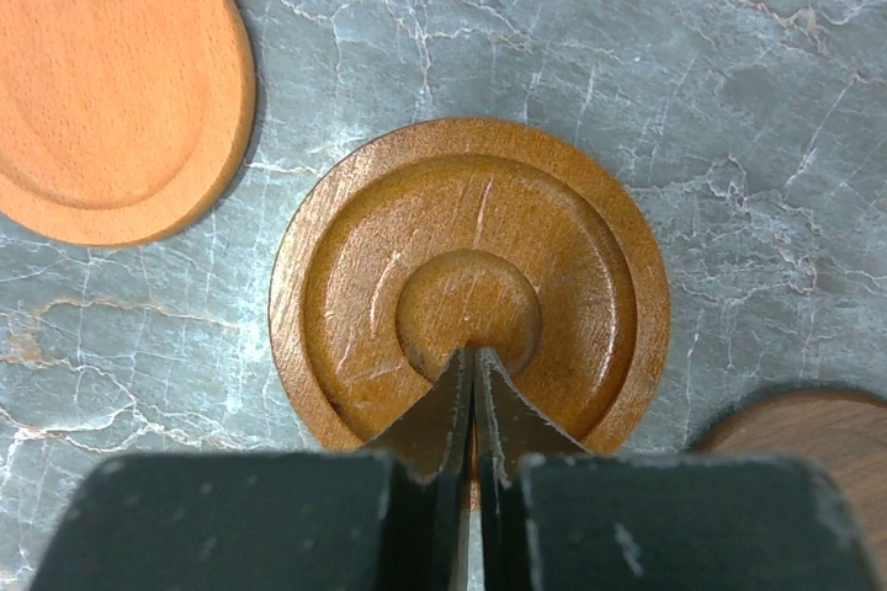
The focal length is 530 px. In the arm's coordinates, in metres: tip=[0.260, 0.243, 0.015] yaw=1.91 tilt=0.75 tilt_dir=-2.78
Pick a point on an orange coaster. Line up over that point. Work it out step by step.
Orange coaster: pixel (106, 85)
Going straight down, the gripper lands at: (475, 352)
Offset right in the image ≈ -0.099 m
Offset up in the image ≈ 0.074 m
Image right, in the arm's axes = (cos(yaw), sin(yaw)) = (cos(1.91), sin(1.91)) = (-0.333, 0.943)
Image up, in the arm's axes = (-sin(yaw), cos(yaw)) = (-0.943, -0.333)
Move = offset right × image right + offset up × image up = -0.099 × (-0.333, 0.943) + 0.074 × (-0.943, -0.333) = (-0.037, -0.118) m
New position = tip + move = (0.260, 0.243) + (-0.037, -0.118) = (0.223, 0.125) m
Distance to move = √((-0.037)² + (-0.118)²) = 0.124 m
Lined up before the move (within 0.02 m)? 0.124 ≥ 0.02, so no
